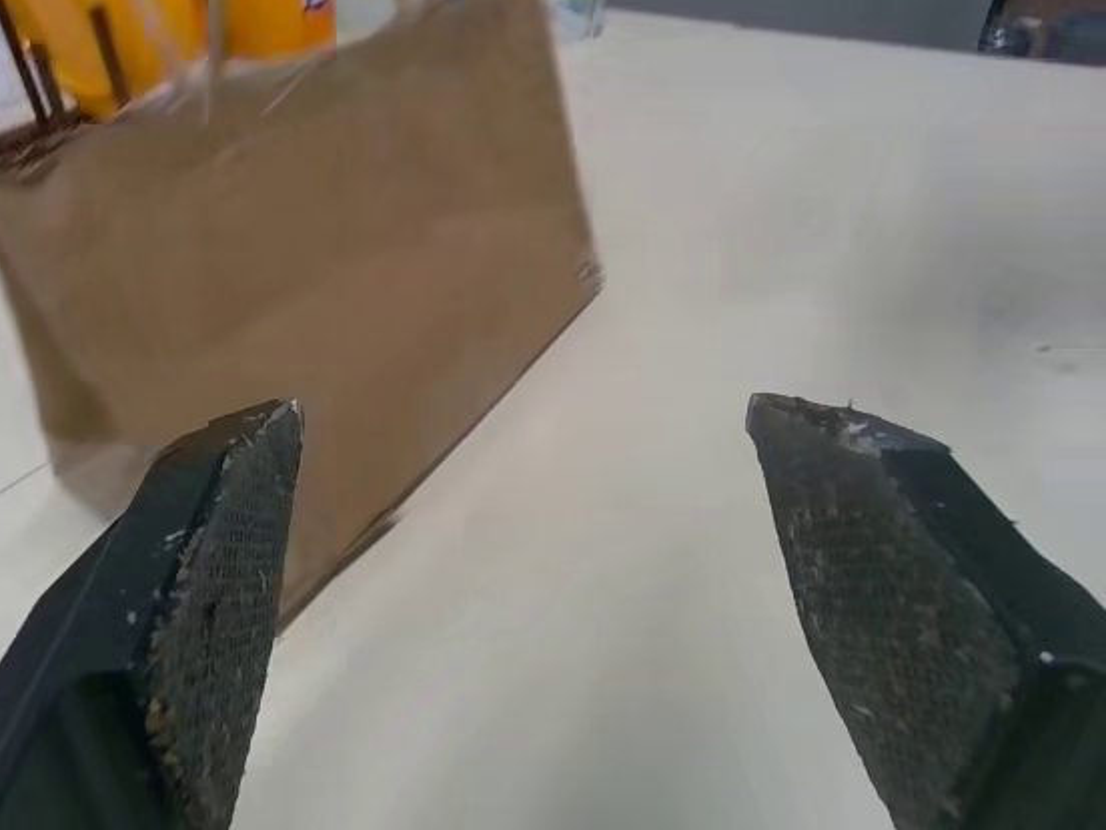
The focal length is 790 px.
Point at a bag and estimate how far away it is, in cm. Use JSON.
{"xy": [305, 229], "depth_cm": 21.8}
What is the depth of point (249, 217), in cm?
20.5
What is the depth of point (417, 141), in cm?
24.8
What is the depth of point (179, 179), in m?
0.191
